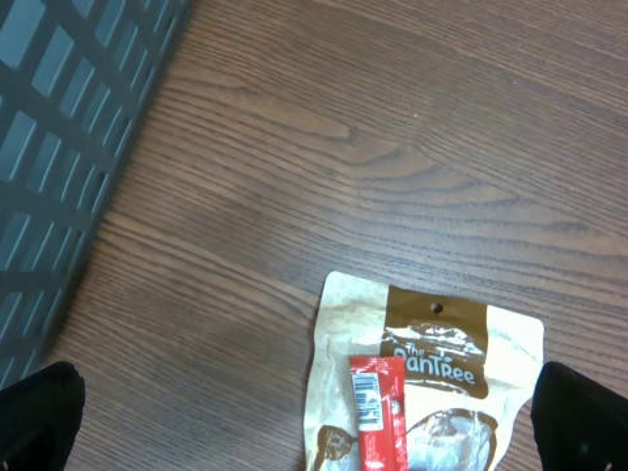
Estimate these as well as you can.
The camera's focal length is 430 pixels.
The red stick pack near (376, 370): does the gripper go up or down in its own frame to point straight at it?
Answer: down
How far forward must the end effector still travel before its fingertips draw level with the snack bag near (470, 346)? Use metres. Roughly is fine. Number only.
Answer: 0.15
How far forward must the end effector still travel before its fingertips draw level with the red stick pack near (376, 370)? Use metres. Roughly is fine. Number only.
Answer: 0.13
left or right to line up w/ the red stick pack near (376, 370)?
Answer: right
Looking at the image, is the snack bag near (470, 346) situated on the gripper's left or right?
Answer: right
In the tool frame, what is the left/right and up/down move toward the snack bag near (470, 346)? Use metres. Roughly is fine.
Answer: 0.11 right, 0.11 down
